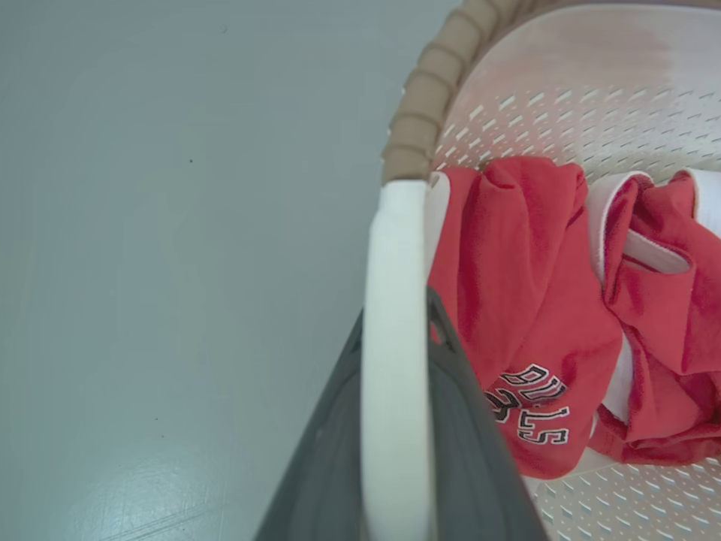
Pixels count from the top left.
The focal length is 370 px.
The scene depth at point (34, 384) is 19.1 cm.
The image puts point (287, 322) at a depth of 20.7 cm.
From the lens, point (93, 434) is about 19.2 cm away.
In this image, the depth of point (682, 439) is roughly 16.7 cm.
The depth of point (466, 288) is 15.0 cm.
